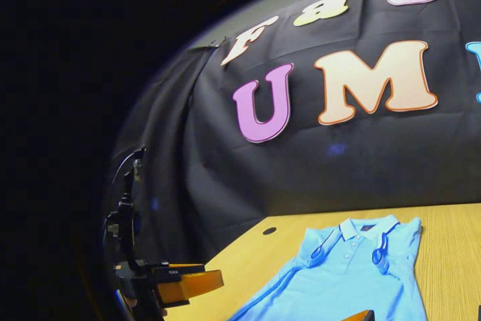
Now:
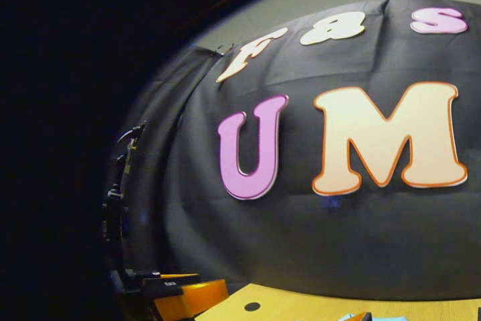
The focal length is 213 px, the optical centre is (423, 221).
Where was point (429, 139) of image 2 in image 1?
[406, 78]
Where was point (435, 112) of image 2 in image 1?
[409, 60]
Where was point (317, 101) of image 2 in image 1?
[316, 63]
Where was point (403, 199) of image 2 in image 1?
[388, 122]
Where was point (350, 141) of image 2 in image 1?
[345, 86]
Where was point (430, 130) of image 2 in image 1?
[406, 72]
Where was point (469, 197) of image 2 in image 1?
[440, 117]
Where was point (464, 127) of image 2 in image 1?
[434, 69]
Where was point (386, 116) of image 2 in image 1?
[371, 67]
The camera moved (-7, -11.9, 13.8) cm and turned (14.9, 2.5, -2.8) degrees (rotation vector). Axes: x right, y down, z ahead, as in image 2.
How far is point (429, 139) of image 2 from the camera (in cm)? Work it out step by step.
Same point in image 1: (406, 78)
Lens distortion: too large to triangulate
Estimated depth ≈ 44.9 cm
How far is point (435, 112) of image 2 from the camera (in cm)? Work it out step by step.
Same point in image 1: (409, 60)
Lens distortion: too large to triangulate
Estimated depth ≈ 44.3 cm
